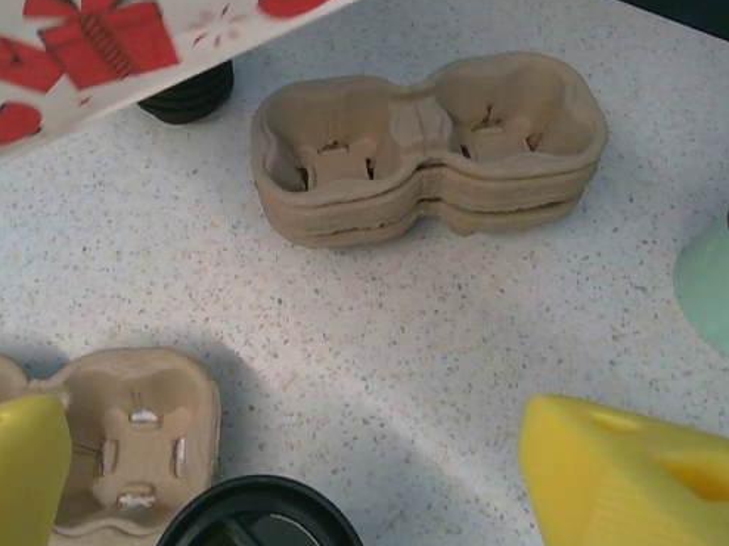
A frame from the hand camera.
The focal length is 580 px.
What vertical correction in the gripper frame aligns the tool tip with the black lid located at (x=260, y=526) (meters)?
down by 0.131 m
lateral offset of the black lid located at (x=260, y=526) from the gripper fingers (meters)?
left by 0.011 m
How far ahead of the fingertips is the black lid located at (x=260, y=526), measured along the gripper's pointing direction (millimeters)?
73 mm
